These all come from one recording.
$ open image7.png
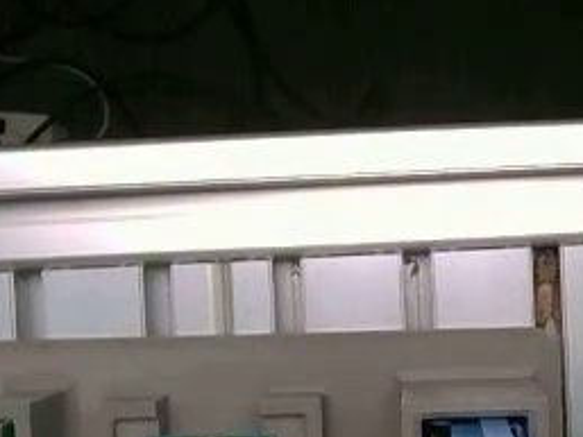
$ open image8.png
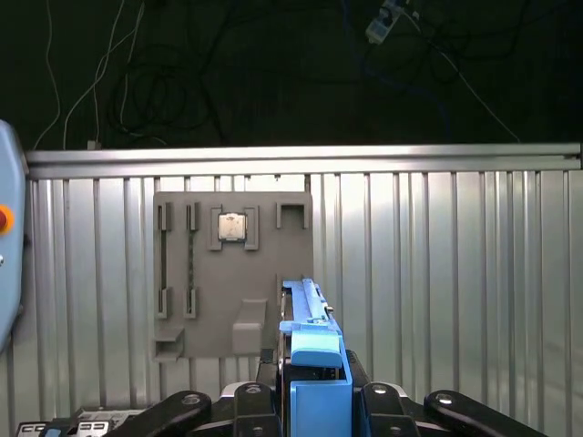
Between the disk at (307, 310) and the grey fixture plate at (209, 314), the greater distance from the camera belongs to the grey fixture plate.
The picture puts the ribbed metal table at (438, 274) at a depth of 19 inches.
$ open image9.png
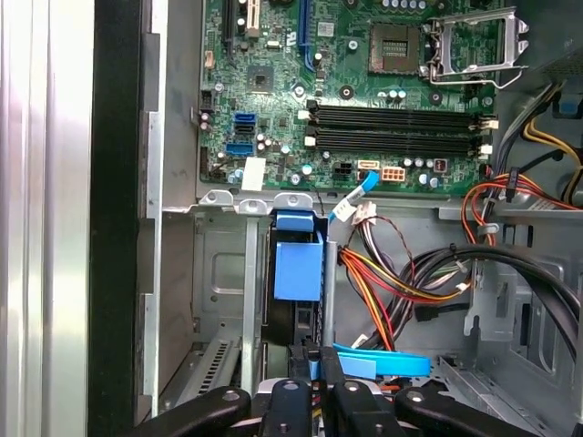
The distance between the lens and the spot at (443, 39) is 11 inches.
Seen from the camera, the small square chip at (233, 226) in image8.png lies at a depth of 18 inches.
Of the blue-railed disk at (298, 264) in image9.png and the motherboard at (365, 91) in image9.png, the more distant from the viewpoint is the motherboard.
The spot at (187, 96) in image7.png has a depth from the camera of 45 inches.
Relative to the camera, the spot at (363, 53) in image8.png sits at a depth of 51 inches.
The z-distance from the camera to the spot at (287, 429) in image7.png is 10 inches.
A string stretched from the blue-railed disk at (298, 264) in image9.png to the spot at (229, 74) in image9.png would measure 8 inches.
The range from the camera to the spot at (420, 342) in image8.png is 19 inches.
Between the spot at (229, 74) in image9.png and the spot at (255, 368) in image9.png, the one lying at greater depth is the spot at (229, 74) in image9.png.
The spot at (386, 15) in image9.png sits 12 inches from the camera.
